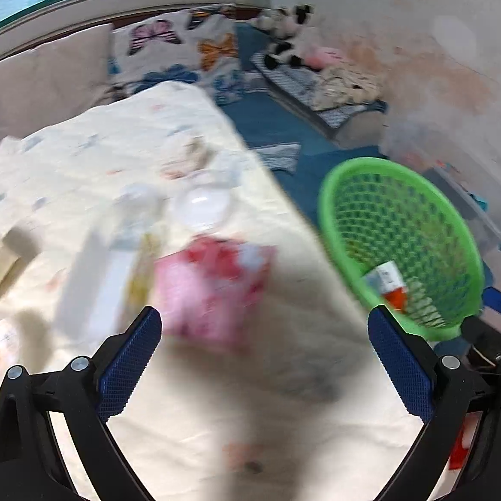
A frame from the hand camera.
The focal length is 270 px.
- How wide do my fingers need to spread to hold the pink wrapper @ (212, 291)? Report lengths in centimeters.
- 8 cm.
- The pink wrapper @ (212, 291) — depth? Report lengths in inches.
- 6 in.
